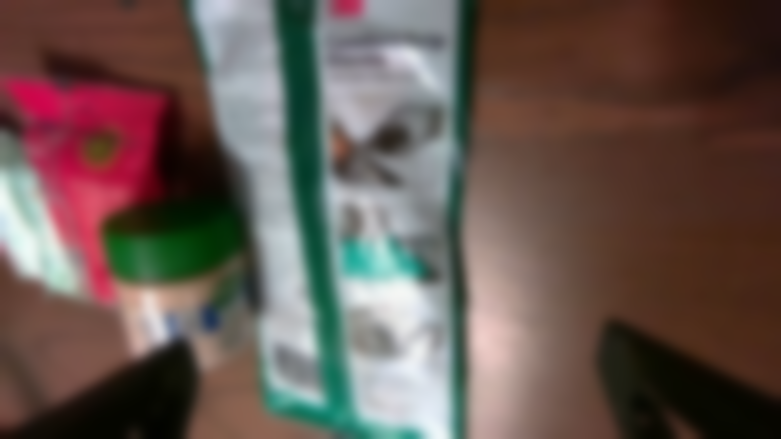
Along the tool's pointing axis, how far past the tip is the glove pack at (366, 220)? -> About 3.8 inches.
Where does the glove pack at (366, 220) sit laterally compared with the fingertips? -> Left by 0.4 inches.
